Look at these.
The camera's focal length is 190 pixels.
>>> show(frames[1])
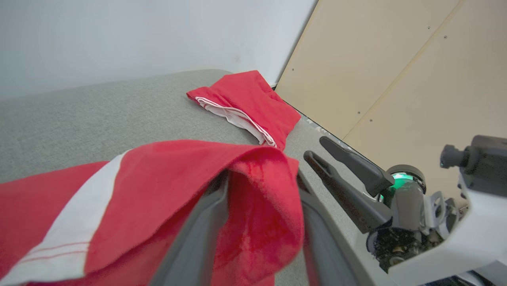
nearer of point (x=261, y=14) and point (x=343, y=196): Point (x=343, y=196).
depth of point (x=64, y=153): 215 millimeters.
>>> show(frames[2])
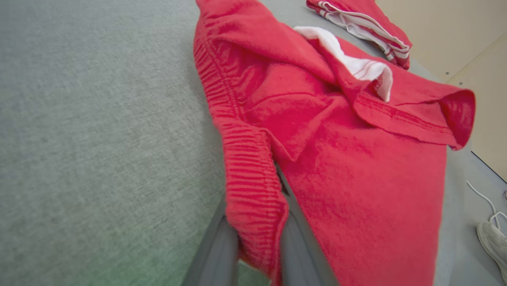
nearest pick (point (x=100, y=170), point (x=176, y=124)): Point (x=100, y=170).
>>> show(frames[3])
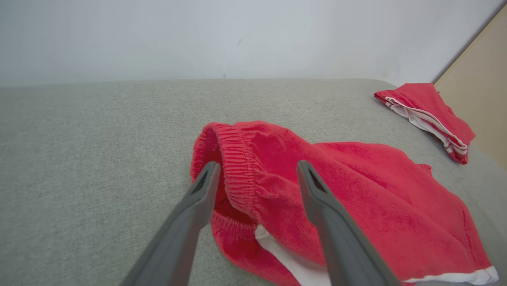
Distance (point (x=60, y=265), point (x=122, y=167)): 80 millimeters.
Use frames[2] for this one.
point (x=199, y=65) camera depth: 125 millimeters.
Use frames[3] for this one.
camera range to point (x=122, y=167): 171 millimeters.
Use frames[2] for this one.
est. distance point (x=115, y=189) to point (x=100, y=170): 12 millimeters.
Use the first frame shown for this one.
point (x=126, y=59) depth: 497 millimeters.
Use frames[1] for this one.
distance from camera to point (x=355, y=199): 146 millimeters.
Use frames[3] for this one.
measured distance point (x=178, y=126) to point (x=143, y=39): 321 millimeters.
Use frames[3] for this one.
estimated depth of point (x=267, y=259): 138 millimeters.
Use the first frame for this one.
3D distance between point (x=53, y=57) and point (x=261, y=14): 729 millimeters.
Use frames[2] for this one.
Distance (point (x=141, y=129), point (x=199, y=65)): 55 millimeters.
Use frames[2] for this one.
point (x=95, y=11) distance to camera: 162 millimeters.
